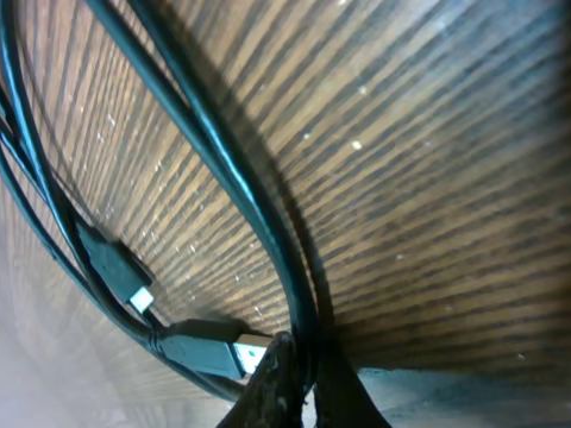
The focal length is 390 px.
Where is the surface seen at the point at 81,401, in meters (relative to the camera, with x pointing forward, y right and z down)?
(0.515, -0.261, 0.241)

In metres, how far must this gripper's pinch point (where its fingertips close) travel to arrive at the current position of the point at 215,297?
0.041

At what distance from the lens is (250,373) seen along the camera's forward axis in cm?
11.5

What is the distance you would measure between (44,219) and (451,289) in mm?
206

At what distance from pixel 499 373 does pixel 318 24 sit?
66 millimetres

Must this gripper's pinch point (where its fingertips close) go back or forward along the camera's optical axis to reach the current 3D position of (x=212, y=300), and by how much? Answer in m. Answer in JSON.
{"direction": "forward", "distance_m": 0.030}

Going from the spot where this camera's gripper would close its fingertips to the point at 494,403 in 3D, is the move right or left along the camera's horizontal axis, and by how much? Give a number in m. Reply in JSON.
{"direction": "right", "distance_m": 0.032}

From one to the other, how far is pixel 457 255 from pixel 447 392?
3.4 cm

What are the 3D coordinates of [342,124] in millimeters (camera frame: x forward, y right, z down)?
(63, 9, -15)

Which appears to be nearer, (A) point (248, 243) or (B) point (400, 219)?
(B) point (400, 219)

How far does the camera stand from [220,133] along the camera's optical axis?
0.263 ft

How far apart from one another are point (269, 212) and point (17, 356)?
0.840 meters

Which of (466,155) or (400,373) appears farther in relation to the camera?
(400,373)

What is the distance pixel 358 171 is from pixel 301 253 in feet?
0.090

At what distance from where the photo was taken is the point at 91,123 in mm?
122

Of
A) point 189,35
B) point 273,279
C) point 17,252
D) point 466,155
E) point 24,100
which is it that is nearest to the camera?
point 466,155

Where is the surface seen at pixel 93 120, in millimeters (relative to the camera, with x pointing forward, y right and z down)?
(121, -58, -28)

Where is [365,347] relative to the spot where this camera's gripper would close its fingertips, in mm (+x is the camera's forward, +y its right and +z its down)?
(-8, 11, -4)

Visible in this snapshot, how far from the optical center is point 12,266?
1.125 feet

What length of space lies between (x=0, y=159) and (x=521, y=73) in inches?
7.73

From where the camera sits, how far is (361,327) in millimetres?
84

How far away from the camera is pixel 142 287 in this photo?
14.4cm

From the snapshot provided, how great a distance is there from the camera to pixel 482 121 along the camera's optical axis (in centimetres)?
4.9

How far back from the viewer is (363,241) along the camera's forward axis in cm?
7.2

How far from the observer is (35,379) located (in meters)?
0.724

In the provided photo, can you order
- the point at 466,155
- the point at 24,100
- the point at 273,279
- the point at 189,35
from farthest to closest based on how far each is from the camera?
the point at 24,100, the point at 273,279, the point at 189,35, the point at 466,155

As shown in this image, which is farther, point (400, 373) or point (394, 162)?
point (400, 373)
